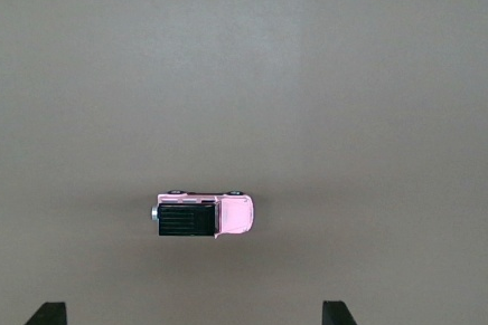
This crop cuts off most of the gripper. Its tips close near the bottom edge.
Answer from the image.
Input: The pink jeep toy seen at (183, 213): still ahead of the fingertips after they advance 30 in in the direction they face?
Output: No.
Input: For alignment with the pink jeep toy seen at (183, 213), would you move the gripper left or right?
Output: Should be left.
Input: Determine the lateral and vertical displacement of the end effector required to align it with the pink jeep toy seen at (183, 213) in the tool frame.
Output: The gripper should go 1.6 in left and 2.2 in down.
